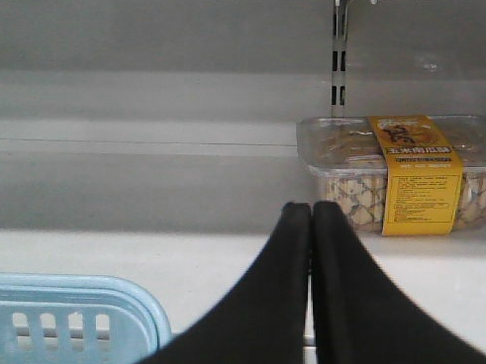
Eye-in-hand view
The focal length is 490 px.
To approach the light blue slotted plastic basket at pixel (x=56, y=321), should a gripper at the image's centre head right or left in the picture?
left
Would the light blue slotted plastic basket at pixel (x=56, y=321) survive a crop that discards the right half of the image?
yes
